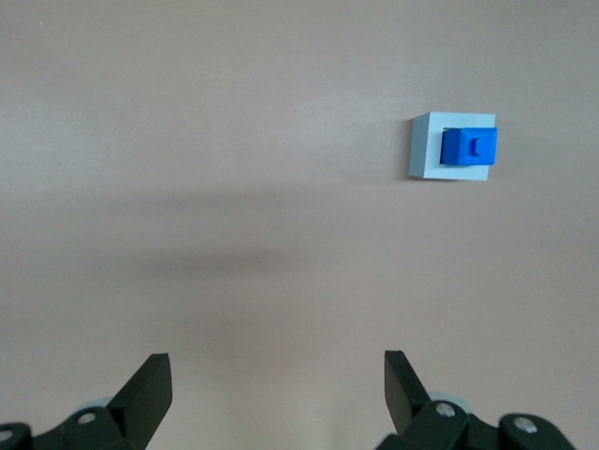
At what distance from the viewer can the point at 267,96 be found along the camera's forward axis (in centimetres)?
56.5

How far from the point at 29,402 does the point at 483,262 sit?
33.66 inches

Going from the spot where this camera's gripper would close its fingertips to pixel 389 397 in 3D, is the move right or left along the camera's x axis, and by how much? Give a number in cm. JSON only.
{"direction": "right", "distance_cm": 4.1}

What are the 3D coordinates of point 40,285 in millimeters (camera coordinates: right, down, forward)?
(-458, 104, 621)

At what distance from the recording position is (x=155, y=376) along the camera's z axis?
12.4 cm

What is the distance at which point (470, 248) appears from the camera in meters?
0.608

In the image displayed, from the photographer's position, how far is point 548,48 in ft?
1.811

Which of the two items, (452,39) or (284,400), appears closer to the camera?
(452,39)

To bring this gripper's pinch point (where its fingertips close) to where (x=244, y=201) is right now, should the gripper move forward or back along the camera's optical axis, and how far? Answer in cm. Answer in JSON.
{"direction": "forward", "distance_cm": 44.0}

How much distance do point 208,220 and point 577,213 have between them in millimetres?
617

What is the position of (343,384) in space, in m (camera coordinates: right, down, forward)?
(0.073, 0.289, 0.653)

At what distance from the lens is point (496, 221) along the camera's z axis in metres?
0.599

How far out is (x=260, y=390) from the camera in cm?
65.5

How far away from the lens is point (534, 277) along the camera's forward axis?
2.021ft

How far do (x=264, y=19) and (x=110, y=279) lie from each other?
1.628 ft

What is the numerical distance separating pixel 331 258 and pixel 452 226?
0.208 meters

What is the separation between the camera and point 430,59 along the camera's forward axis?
55.5 cm

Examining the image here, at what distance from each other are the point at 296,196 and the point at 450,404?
0.497 metres

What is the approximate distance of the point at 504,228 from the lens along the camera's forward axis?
1.971ft

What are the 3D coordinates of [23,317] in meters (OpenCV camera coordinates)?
(-0.495, 0.162, 0.631)

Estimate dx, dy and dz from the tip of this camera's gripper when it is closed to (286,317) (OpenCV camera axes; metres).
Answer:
(-0.020, 0.107, 0.475)

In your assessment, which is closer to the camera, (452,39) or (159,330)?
(452,39)

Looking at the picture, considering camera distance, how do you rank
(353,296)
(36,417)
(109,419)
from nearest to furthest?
(109,419)
(353,296)
(36,417)

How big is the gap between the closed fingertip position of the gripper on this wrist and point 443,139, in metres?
0.437

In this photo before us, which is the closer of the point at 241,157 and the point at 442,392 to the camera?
the point at 241,157

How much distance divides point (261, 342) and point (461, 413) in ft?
1.896

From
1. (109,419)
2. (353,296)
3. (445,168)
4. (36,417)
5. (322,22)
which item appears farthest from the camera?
(36,417)
